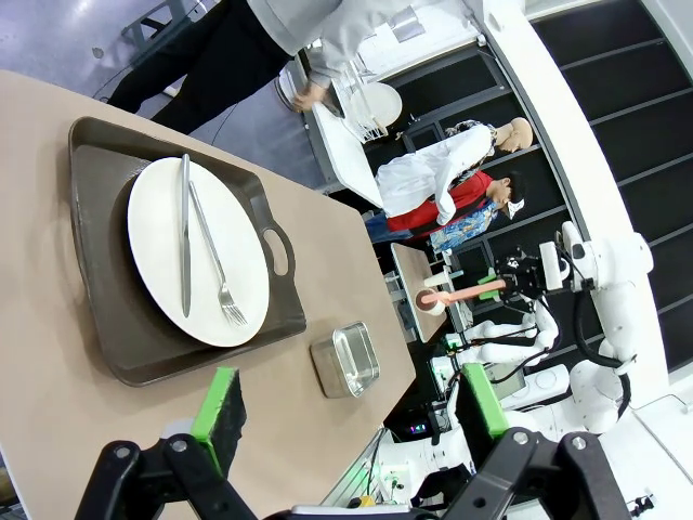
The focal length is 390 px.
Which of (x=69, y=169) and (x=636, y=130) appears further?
(x=636, y=130)

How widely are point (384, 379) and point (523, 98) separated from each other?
4.191m

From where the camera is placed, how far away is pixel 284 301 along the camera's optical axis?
643mm

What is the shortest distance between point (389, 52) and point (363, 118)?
322.8cm

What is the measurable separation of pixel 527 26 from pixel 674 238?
2.990m

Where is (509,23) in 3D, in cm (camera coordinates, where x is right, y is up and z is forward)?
(197.5, 291.7, 381.6)

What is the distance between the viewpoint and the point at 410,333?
7.375 ft

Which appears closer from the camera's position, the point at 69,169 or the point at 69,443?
the point at 69,443

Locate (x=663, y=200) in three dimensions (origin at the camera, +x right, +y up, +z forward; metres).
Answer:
(3.525, 0.721, 3.307)

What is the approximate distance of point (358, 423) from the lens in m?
0.743

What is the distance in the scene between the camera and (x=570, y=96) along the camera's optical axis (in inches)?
143.30

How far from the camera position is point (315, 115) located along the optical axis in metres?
1.344

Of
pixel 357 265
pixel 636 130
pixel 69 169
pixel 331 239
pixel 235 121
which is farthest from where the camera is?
pixel 636 130

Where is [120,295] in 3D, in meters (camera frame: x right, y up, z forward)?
(-0.228, -0.030, 0.356)

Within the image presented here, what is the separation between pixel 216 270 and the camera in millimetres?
500

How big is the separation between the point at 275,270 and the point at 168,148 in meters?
0.284

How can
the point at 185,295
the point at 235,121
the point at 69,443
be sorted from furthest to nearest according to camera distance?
the point at 235,121
the point at 185,295
the point at 69,443

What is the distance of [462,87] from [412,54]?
0.739 m

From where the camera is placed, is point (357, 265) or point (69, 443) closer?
point (69, 443)

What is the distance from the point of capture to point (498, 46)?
12.790ft

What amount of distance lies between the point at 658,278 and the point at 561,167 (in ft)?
5.556

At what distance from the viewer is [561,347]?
4035 mm

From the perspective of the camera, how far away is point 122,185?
0.399 metres
